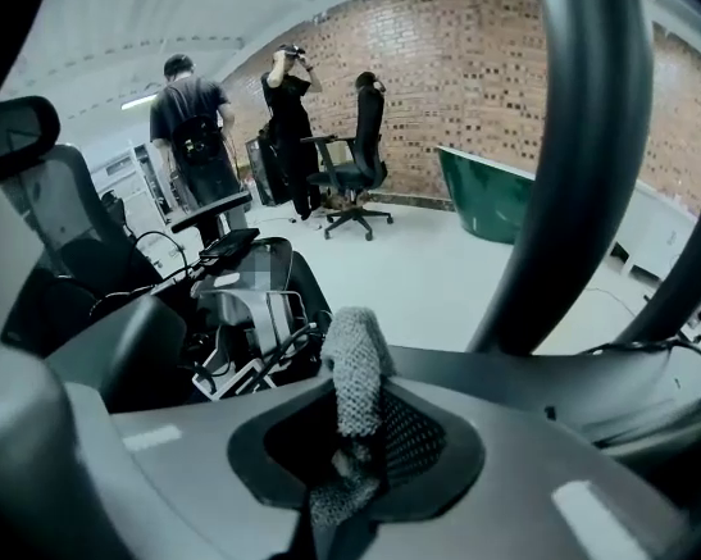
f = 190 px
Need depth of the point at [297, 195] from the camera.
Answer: Roughly 182.5 cm
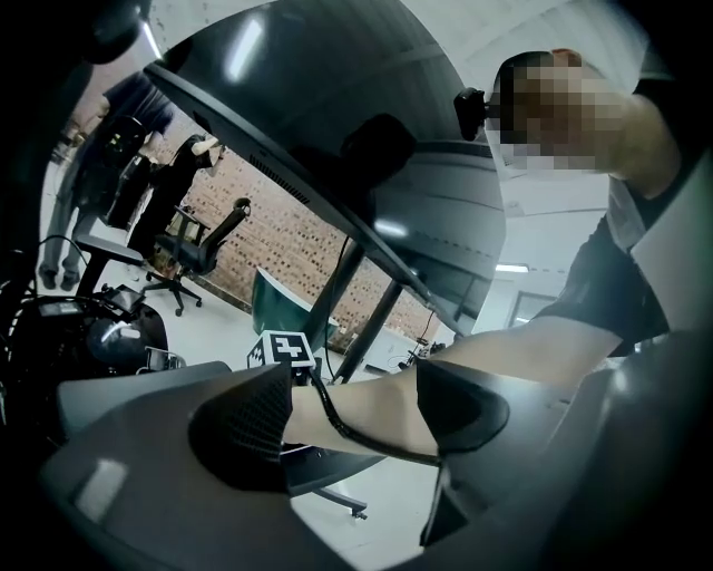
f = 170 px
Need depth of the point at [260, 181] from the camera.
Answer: Roughly 198.8 cm
